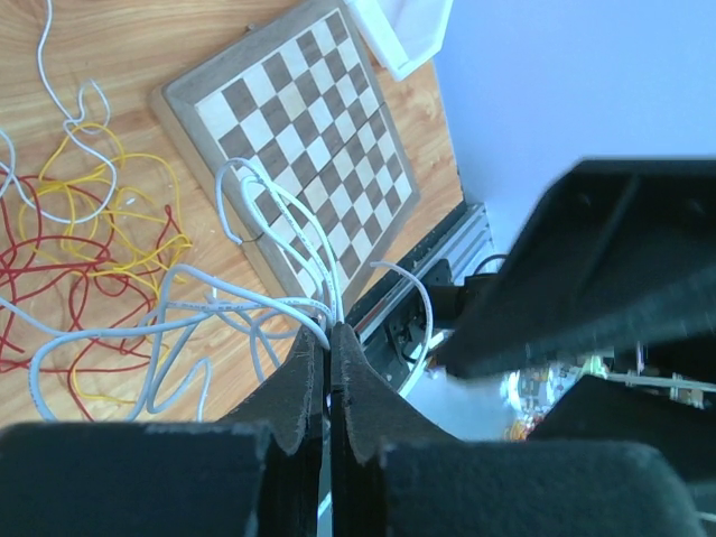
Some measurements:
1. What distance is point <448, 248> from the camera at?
Approximately 800 millimeters.
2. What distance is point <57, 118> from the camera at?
Approximately 317 millimeters.
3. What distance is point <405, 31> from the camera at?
Approximately 628 millimeters.
